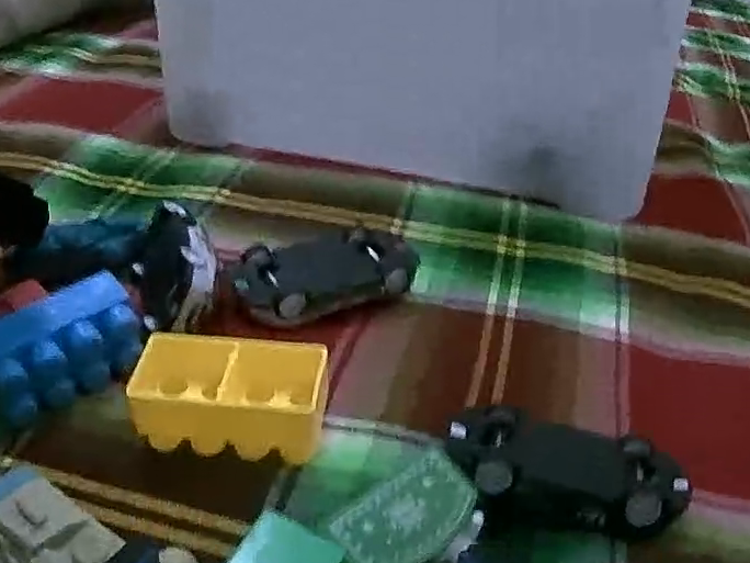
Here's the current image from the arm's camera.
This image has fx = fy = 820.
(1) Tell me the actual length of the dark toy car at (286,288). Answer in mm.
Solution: The object referred to as the dark toy car at (286,288) is roughly 65 mm long.
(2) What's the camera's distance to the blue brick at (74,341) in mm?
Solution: From the lens, the blue brick at (74,341) is about 228 mm away.
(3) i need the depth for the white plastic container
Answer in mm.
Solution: Along the camera's viewing axis, the white plastic container is 316 mm out.
